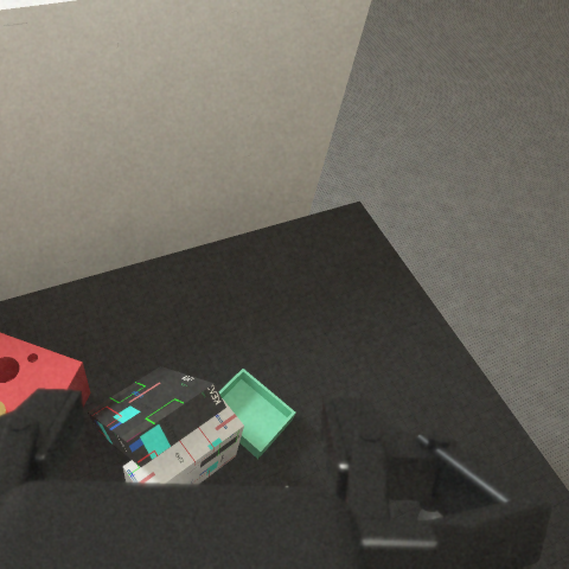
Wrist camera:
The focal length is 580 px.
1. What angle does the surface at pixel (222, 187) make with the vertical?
About 0 deg
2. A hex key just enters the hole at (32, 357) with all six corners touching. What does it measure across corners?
About 1.0 centimetres
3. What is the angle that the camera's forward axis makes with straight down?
About 36 deg
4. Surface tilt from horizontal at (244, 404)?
About 0 deg
